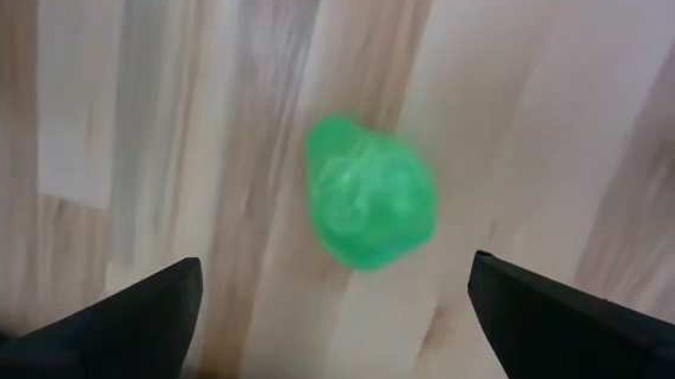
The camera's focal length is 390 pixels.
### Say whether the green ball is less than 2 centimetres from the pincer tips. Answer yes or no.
no

